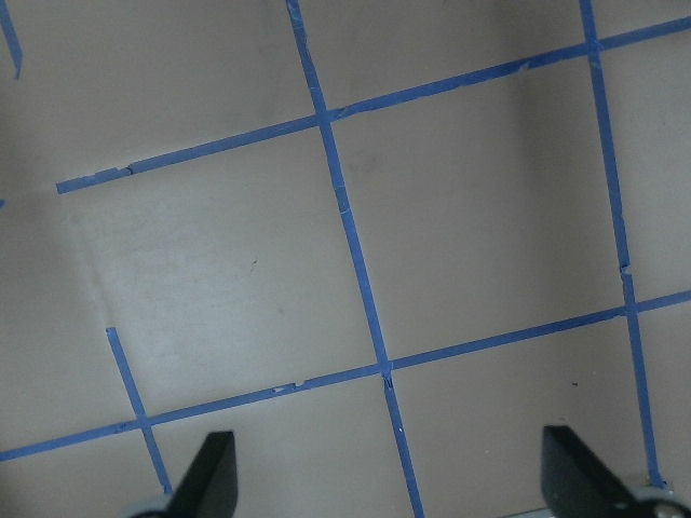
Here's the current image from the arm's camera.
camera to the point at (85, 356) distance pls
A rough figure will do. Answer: about 49 centimeters
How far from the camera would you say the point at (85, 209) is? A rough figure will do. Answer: about 46 centimeters
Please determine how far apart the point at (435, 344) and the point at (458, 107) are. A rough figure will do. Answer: about 22 centimeters
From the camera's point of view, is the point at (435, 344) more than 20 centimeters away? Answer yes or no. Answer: yes
